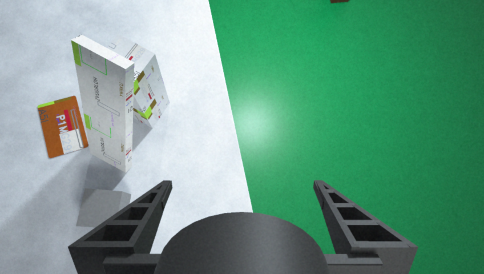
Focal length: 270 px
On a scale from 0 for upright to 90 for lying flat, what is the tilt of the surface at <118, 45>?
about 90°

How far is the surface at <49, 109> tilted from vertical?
about 90°

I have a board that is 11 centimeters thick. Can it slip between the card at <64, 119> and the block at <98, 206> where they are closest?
nope

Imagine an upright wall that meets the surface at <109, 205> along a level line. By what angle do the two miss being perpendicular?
about 0°

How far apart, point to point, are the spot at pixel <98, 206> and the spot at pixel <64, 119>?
about 16 centimeters

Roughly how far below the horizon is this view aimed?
about 72°

